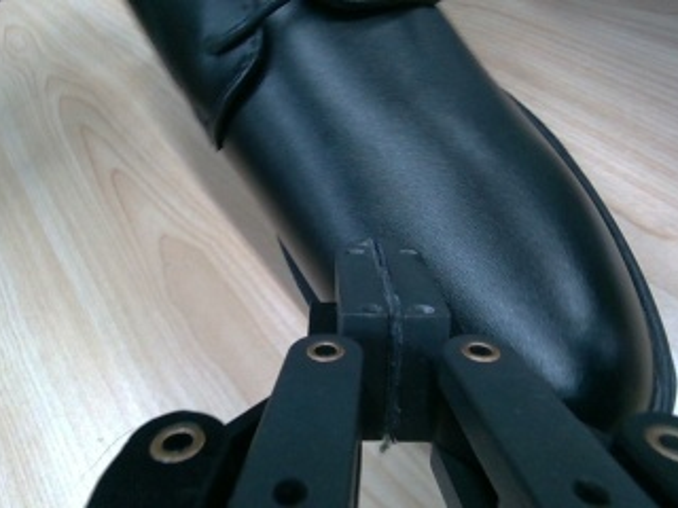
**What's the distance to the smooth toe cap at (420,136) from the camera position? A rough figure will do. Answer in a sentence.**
Measured from the camera, the smooth toe cap at (420,136) is 5 inches away.

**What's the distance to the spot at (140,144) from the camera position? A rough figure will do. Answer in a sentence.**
Measured from the camera, the spot at (140,144) is 9 inches away.

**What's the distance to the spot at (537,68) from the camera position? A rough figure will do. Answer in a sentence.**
Measured from the camera, the spot at (537,68) is 7 inches away.

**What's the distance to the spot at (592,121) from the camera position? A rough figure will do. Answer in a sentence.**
Measured from the camera, the spot at (592,121) is 7 inches away.

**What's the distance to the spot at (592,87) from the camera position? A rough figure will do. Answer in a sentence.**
Measured from the camera, the spot at (592,87) is 7 inches away.

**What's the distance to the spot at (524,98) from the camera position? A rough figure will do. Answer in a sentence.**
Measured from the camera, the spot at (524,98) is 7 inches away.

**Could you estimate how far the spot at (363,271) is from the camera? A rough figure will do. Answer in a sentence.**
The z-distance from the camera to the spot at (363,271) is 4 inches.

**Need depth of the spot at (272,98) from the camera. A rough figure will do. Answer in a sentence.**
Seen from the camera, the spot at (272,98) lies at a depth of 5 inches.

